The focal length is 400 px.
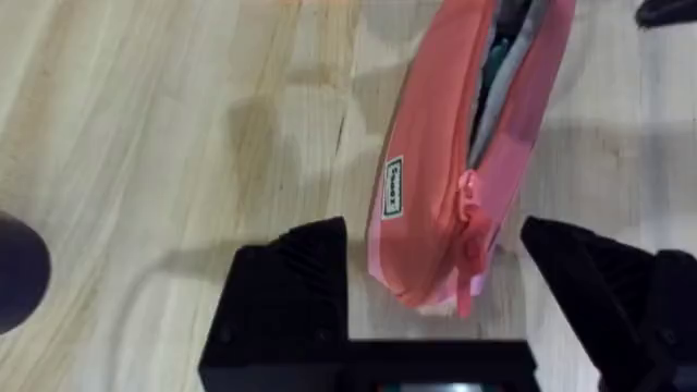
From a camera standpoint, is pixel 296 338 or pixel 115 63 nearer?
pixel 296 338

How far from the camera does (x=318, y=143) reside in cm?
28.8

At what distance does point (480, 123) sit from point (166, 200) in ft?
0.68

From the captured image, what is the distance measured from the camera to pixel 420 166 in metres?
0.22

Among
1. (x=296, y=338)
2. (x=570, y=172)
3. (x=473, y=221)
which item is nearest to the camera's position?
(x=296, y=338)

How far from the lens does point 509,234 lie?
28.3 cm

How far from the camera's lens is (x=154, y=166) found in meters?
0.28

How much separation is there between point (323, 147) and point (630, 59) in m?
0.26

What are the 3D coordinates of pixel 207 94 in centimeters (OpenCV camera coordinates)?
(-10.1, -7.7, 29.0)

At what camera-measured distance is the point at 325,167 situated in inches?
11.19

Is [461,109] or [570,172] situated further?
[570,172]

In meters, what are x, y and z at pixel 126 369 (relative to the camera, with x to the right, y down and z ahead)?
(-0.136, 0.106, 0.247)

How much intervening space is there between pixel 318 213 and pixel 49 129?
197 mm

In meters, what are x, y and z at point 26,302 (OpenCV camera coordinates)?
(-0.194, 0.062, 0.241)

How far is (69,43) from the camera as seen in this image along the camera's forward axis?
0.29 metres

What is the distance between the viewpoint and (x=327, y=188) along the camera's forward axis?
11.05 inches

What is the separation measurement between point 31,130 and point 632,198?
436mm

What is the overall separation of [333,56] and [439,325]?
0.21 meters

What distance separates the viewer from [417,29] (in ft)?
1.03

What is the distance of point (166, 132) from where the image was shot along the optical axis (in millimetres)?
282

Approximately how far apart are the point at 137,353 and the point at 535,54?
0.29 metres

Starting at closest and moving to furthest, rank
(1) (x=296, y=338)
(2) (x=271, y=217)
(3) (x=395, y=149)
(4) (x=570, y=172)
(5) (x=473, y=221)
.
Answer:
(1) (x=296, y=338) < (5) (x=473, y=221) < (3) (x=395, y=149) < (2) (x=271, y=217) < (4) (x=570, y=172)

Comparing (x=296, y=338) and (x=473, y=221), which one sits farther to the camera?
(x=473, y=221)
